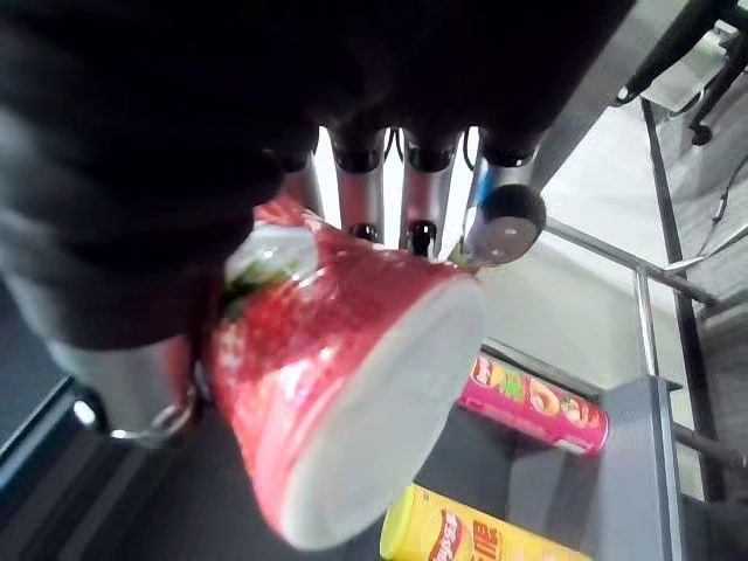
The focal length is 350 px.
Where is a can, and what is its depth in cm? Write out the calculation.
Location: (546, 423)
Edge pixels: (526, 434), (547, 383)
Size in pixels = √((547 − 526)² + (434 − 383)²) = 55 px
Physical size ≈ 6.3 cm
Depth = focal length × physical size / size in pixels = 350 × 6.3 / 55 = 40.1 cm
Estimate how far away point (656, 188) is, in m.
1.384
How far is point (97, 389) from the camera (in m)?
0.066
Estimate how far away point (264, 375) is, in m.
0.068
